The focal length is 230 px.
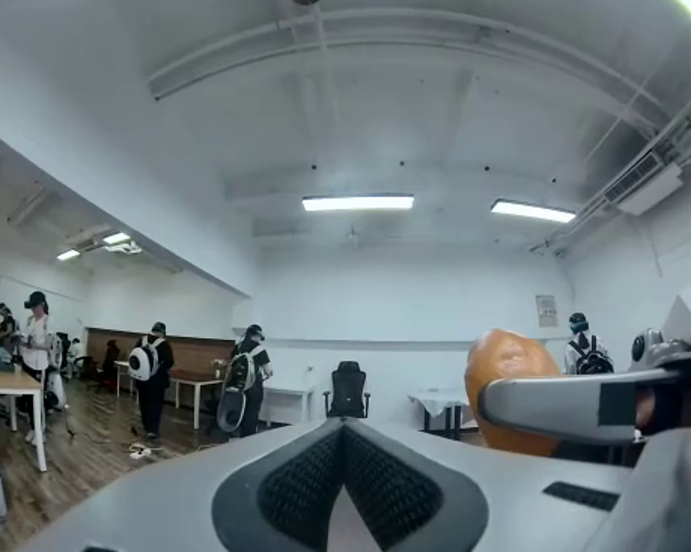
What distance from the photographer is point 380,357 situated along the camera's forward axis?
3513mm

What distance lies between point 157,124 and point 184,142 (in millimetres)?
423

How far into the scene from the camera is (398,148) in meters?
2.60

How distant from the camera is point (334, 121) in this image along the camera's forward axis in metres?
2.31

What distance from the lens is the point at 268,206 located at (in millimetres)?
3484

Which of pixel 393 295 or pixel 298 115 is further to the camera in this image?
pixel 393 295

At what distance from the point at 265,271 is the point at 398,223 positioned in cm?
251.3

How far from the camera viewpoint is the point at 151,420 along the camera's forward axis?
2182 millimetres

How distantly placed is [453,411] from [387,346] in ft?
4.84

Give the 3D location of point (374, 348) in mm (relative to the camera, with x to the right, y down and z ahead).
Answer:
(471, 1173, 3571)

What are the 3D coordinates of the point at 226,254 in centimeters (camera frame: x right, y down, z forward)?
(-172.7, -33.7, 312.1)

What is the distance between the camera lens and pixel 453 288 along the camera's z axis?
12.179ft

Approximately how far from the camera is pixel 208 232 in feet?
8.88

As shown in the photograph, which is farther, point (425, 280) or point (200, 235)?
point (425, 280)

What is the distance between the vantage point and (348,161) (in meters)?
2.83

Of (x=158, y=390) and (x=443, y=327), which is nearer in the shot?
(x=158, y=390)

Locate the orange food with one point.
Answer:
[505,366]

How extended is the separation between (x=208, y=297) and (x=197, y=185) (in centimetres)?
247.6
